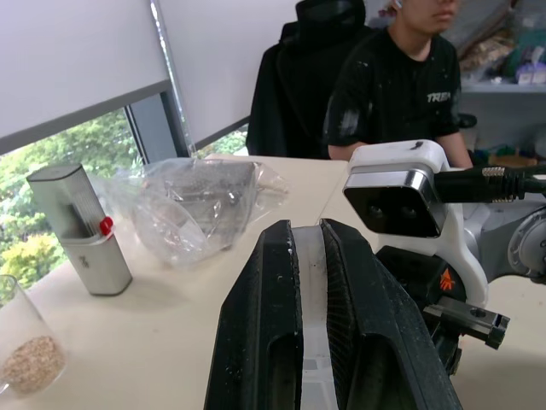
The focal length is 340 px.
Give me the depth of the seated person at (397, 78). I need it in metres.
Close to 0.961 metres.
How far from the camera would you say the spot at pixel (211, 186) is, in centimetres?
Looks like 53.4 centimetres.
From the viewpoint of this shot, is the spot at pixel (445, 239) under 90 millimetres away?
No
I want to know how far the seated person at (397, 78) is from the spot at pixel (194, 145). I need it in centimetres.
65.3 centimetres or so.
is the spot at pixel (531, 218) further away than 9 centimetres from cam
Yes
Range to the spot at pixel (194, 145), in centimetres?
That's 109.9 centimetres.
